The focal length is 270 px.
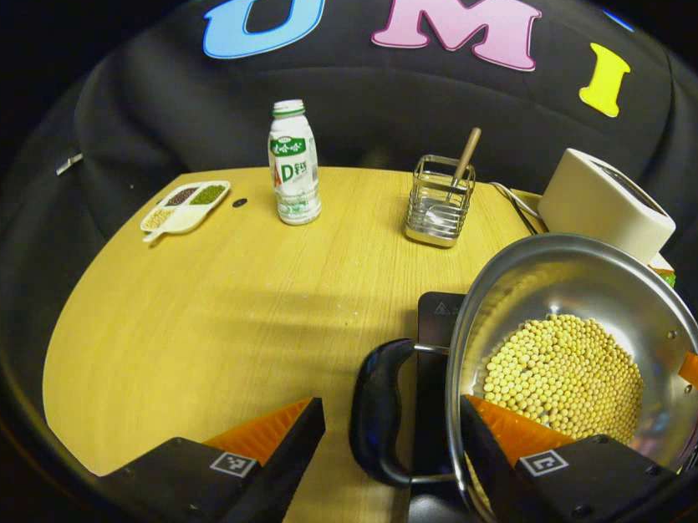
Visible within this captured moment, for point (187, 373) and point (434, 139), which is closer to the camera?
point (187, 373)

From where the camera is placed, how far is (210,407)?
189mm

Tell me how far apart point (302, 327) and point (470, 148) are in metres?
0.35

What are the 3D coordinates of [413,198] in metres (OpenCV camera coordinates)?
(0.079, -0.092, 0.323)

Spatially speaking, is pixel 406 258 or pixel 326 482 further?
pixel 406 258

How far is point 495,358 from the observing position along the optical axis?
0.559 ft

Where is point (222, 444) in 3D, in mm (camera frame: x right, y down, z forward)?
(-58, 84, 78)

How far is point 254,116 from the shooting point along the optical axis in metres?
0.54

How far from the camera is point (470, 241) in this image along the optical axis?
0.36 m

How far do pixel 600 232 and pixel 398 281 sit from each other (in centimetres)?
29.2

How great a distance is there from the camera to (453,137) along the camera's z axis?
0.55 m

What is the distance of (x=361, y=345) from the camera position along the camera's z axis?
0.802 ft

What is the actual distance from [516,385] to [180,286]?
397 millimetres

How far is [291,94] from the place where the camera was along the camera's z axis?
1.662ft

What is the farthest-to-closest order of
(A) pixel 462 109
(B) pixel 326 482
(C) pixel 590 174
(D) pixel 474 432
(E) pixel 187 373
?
(A) pixel 462 109 → (C) pixel 590 174 → (E) pixel 187 373 → (B) pixel 326 482 → (D) pixel 474 432

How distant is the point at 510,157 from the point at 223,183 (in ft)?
2.21

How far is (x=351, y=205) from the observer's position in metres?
0.44
